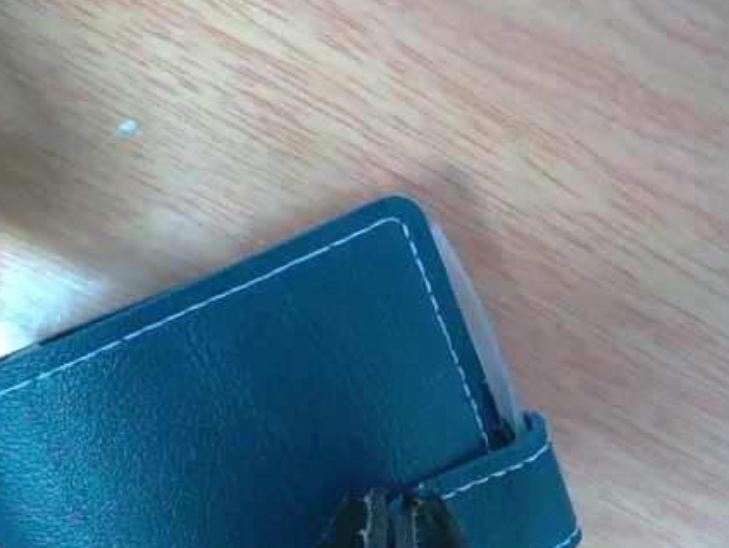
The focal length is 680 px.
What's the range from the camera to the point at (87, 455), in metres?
0.096m
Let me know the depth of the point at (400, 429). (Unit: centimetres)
10.0cm
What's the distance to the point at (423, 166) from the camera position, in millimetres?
112mm
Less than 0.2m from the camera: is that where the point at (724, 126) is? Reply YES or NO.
YES
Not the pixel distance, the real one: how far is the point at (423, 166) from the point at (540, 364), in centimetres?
4.0cm
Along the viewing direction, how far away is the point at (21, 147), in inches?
4.4in
